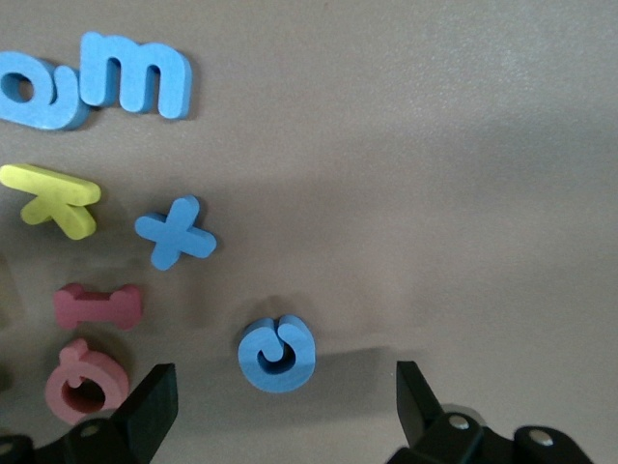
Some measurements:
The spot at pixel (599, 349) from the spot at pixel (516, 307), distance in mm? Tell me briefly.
Around 41 millimeters, point to point.
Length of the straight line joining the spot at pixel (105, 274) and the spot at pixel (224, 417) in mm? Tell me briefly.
approx 81 millimeters
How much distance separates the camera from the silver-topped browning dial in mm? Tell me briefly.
I'd need a view that shows the silver-topped browning dial, and this one doesn't.
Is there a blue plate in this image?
no
